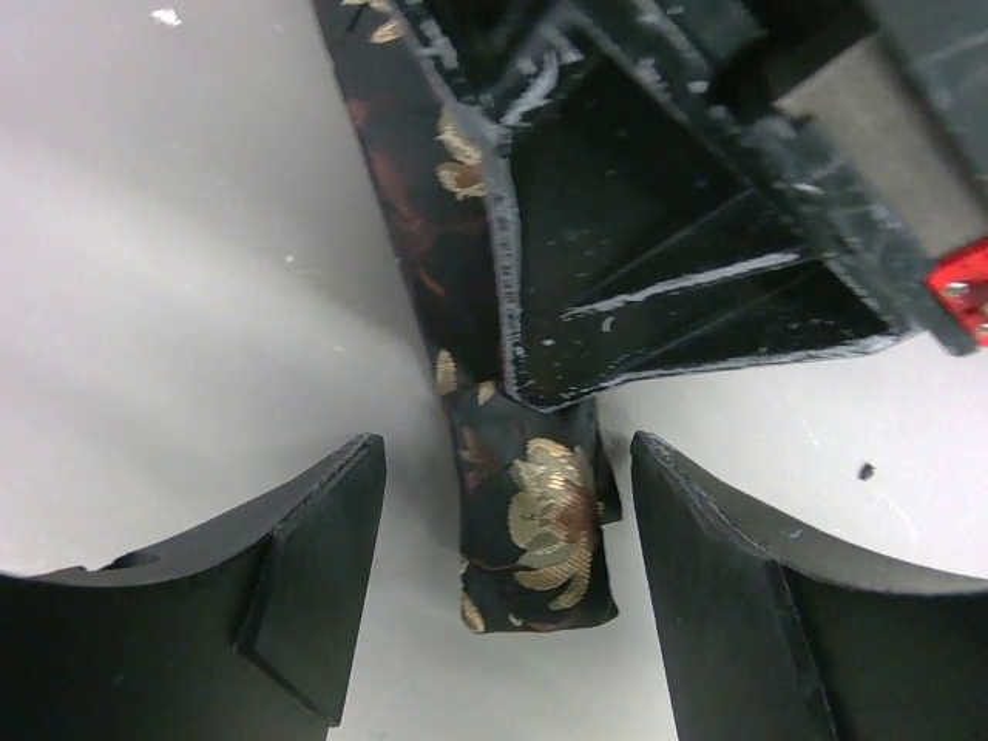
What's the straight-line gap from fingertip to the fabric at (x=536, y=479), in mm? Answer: approximately 18 mm
